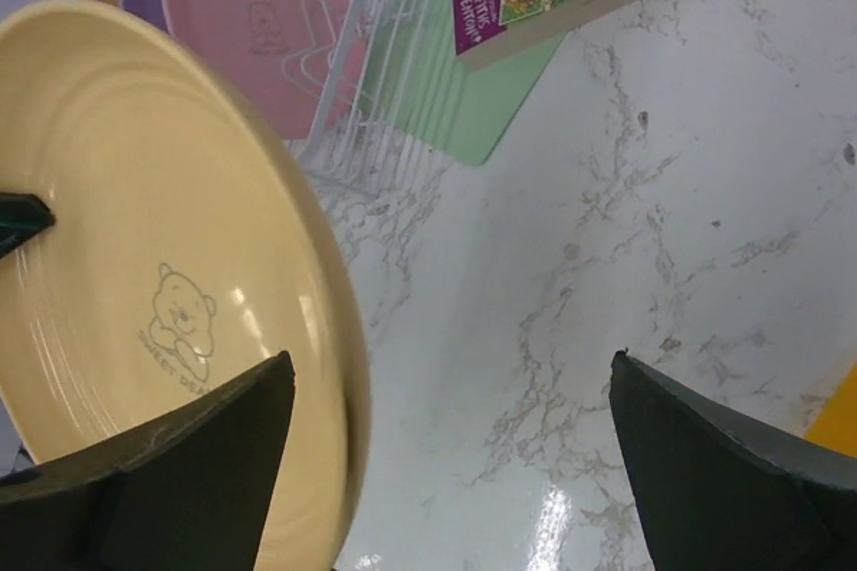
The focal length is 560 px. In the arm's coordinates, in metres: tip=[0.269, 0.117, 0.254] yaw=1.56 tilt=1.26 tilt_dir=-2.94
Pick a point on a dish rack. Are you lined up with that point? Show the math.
Dish rack: at (355, 151)
Spot straight below the gripper: (662, 431)
Gap right in the picture ≈ -0.254 m
Gap up in the picture ≈ 0.277 m
Picture right, in the arm's axes = (cos(yaw), sin(yaw)) = (cos(1.56), sin(1.56)) = (0.011, 1.000)
Picture up, in the arm's axes = (-sin(yaw), cos(yaw)) = (-1.000, 0.011)
Move = gap right × picture right + gap up × picture up = -0.254 × (0.011, 1.000) + 0.277 × (-1.000, 0.011) = (-0.280, -0.251) m
New position = tip + move = (0.269, 0.117) + (-0.280, -0.251) = (-0.011, -0.134) m
Distance to move = √((-0.280)² + (-0.251)²) = 0.376 m
Lined up (within 0.02 m)? 0.376 ≥ 0.02, so no
